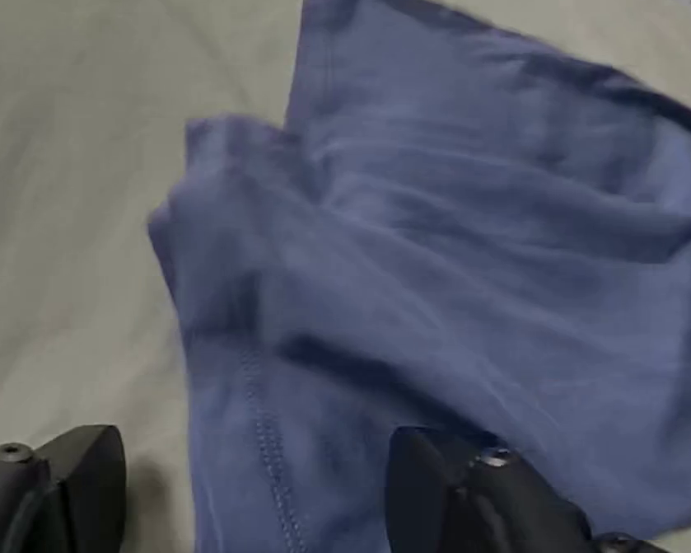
- For this photo, is the spot at pixel (x=224, y=405) or the spot at pixel (x=187, y=101) closer to the camera?
- The spot at pixel (x=224, y=405)
- Quick one: depth of the spot at pixel (x=330, y=313)? A rough figure will do.
- 15 cm
- I want to know how far the spot at pixel (x=211, y=208) is from the spot at pixel (x=187, y=101). A rough figure will do.
- 6 cm
- Quick one: depth of the spot at pixel (x=39, y=320)? A rough figure will do.
- 12 cm
- Of the spot at pixel (x=59, y=50) and the spot at pixel (x=211, y=208), is the latter farther from the camera?
- Nope
